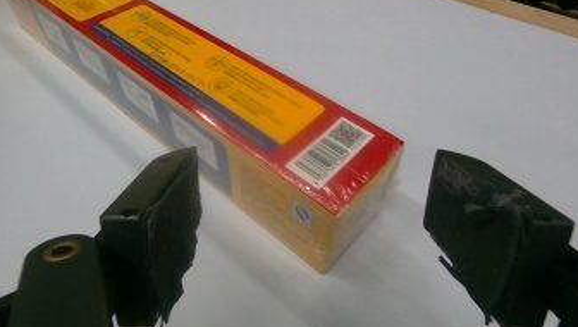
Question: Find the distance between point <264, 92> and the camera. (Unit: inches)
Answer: Around 7.4 inches

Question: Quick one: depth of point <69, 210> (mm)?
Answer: Around 198 millimeters

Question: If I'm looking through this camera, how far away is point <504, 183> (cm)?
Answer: Around 8.0 centimeters

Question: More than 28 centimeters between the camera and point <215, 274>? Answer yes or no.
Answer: No

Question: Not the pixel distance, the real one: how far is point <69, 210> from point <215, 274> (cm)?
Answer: Around 9.0 centimeters

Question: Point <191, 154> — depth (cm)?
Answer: Around 9.4 centimeters

